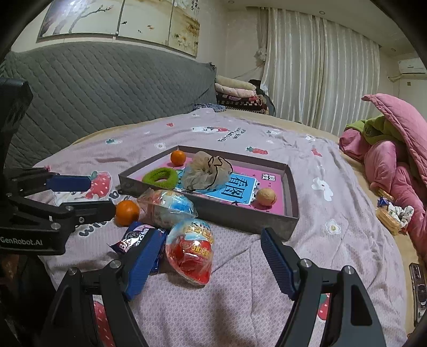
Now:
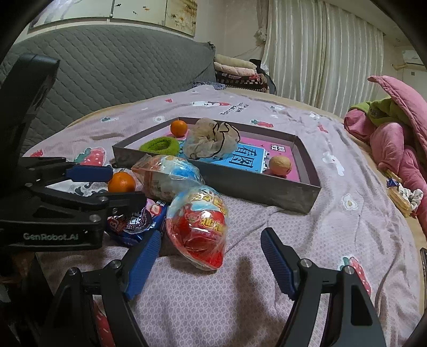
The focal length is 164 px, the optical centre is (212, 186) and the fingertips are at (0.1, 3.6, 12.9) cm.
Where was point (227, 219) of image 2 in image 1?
[214, 246]
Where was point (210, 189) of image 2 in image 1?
[200, 222]
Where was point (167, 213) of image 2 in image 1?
[166, 240]
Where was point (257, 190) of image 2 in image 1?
[243, 220]
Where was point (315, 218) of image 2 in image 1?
[293, 244]
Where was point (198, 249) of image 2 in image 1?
[190, 269]
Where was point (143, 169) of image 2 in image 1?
[147, 202]
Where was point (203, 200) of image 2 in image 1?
[194, 232]
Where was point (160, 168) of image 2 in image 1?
[161, 202]
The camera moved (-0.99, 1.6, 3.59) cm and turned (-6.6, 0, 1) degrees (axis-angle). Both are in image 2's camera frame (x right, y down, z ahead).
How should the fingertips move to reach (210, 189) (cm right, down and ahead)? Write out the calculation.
Same point in image 1: (200, 222)
Lens distortion: small
With the camera's turn undone = (200, 222) rotated by (6.6, 0, -1) degrees = (201, 203)
Shift in y = 203 - 189 = 14 px
Pixels from centre = 203 - 186 = 17 px
Depth = (focal length * move down - pixels from centre * move ahead) / shift = (164 * 1.6 - 17 * 3.59) / 14 = (262.4 - 61.03) / 14 = 201.37 / 14 = 14.4 cm
Right of the camera = (x - centre x) * depth / focal length = (210 - 212) * 14.4 / 164 = -0.2 cm
Down from the camera = (y - centre y) * depth / focal length = (189 - 186) * 14.4 / 164 = 0.3 cm
Offset = (right, down, depth) - fingertips = (-0.2, 0.3, 14.4) - (0.1, 3.6, 12.9) = (-0.3, -3.3, 1.5) cm
Would the fingertips close on that exact spot? no
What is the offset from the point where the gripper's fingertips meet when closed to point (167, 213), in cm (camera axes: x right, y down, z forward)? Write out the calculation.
Same point in image 1: (166, 240)
Lens distortion: small
With the camera's turn undone = (166, 240) rotated by (6.6, 0, -1) degrees = (168, 220)
Shift in y = 220 - 213 = 7 px, too small to triangulate
Estimated depth ~ 12.5 cm
Right of the camera = (x - centre x) * depth / focal length = (167 - 212) * 12.5 / 164 = -3.4 cm
Down from the camera = (y - centre y) * depth / focal length = (213 - 186) * 12.5 / 164 = 2.1 cm
Offset = (right, down, depth) - fingertips = (-3.4, 2.1, 12.5) - (0.1, 3.6, 12.9) = (-3.5, -1.5, -0.4) cm
Would the fingertips close on that exact spot? maybe
